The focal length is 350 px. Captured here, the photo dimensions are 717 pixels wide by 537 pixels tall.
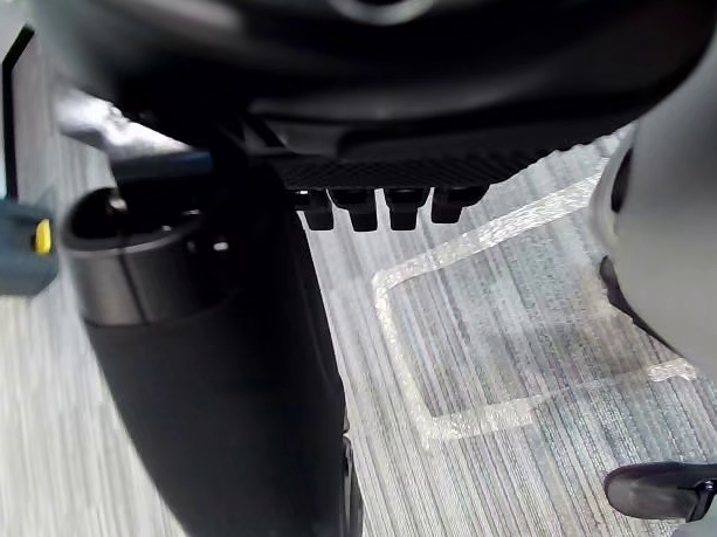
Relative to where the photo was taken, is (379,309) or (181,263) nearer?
(181,263)

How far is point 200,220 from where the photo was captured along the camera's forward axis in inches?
1.92

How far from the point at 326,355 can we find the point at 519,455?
59.4 centimetres

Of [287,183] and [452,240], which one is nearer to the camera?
[287,183]

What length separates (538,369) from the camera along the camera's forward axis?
529 mm

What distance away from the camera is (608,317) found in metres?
0.491

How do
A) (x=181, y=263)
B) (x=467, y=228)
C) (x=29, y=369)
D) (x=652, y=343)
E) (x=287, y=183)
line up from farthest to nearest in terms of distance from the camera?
(x=29, y=369) > (x=467, y=228) > (x=652, y=343) > (x=287, y=183) > (x=181, y=263)

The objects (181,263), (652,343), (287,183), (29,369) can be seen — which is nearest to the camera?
(181,263)

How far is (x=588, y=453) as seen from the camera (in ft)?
1.609

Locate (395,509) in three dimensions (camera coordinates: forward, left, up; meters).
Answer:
(0.616, -0.067, -0.430)

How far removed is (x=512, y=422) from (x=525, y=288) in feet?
0.695

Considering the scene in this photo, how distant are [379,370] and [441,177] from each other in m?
0.623

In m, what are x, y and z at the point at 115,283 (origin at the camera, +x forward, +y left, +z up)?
(0.045, 0.031, -0.002)

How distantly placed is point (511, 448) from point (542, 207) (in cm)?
37.9

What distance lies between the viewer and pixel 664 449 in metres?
0.449

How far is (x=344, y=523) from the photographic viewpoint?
0.073 m

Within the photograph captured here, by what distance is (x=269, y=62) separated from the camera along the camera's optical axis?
0.042 meters

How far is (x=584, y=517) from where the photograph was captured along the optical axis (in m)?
0.486

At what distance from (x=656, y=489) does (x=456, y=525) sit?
0.966 ft

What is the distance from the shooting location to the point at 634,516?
45.5 cm

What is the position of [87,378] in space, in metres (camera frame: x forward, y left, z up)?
(1.138, 0.876, -0.356)

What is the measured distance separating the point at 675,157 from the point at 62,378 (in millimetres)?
1634

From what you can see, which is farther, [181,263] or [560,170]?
[560,170]
